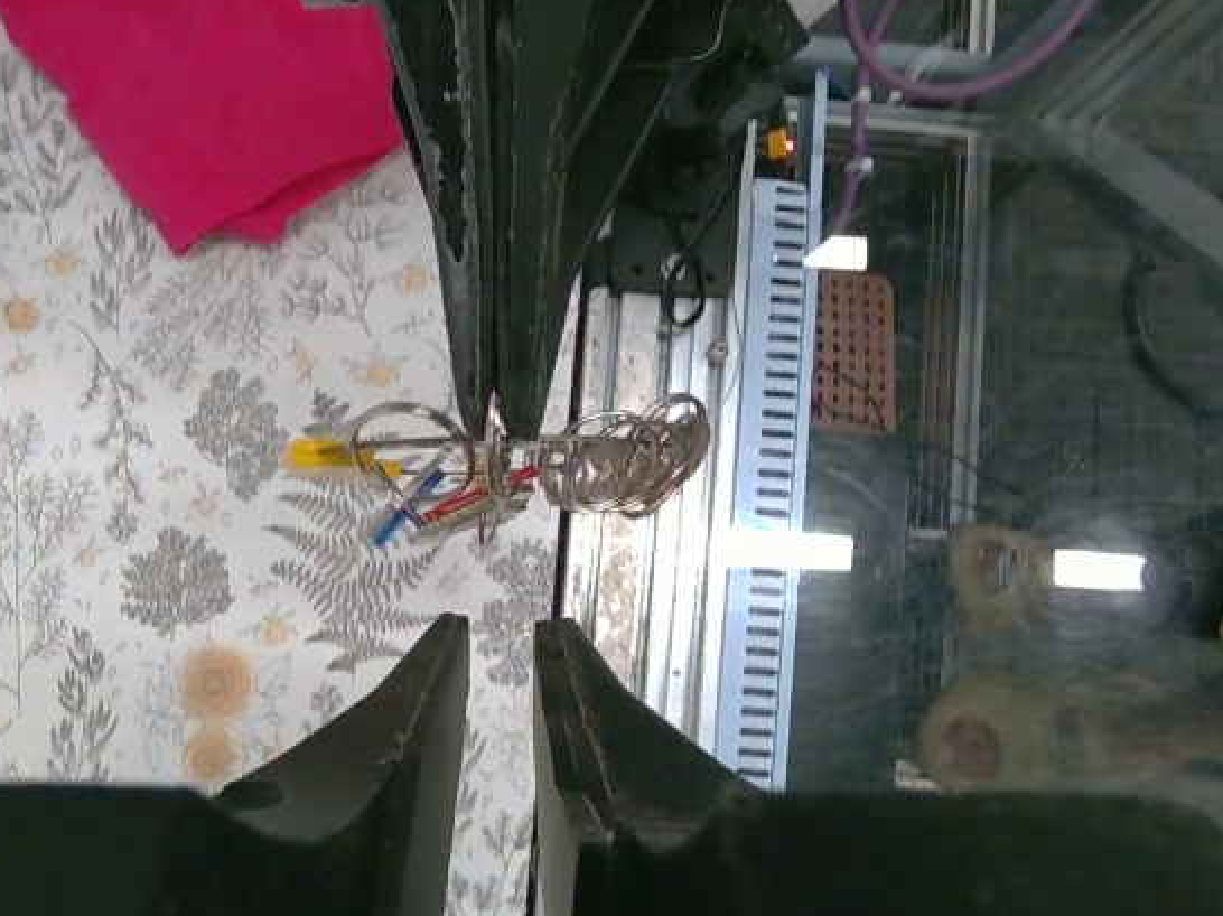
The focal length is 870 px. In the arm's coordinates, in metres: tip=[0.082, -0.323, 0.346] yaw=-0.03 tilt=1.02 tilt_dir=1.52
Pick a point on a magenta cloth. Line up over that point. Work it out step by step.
Magenta cloth: pixel (234, 104)
Where the gripper would land: (486, 642)
Offset right in the image ≈ -0.142 m
Offset up in the image ≈ 0.294 m
Image right, in the arm's axes = (cos(yaw), sin(yaw)) = (cos(-0.03), sin(-0.03)) = (1.000, -0.030)
Image up, in the arm's axes = (-sin(yaw), cos(yaw)) = (0.030, 1.000)
Move = offset right × image right + offset up × image up = -0.142 × (1.000, -0.030) + 0.294 × (0.030, 1.000) = (-0.133, 0.298) m
Target = tip + move = (0.082, -0.323) + (-0.133, 0.298) = (-0.051, -0.025) m
Length of the move = √((-0.133)² + 0.298²) = 0.326 m
Lined up before the move (within 0.02 m)? 0.326 ≥ 0.02, so no
